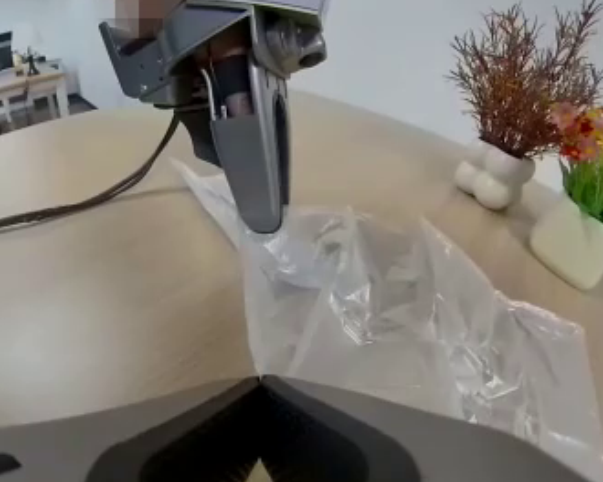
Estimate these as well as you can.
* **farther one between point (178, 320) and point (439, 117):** point (439, 117)
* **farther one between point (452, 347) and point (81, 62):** point (81, 62)
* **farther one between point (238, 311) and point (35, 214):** point (35, 214)
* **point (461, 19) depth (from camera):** 508 mm
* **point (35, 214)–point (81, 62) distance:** 4081 mm
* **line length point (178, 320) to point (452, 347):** 183 mm
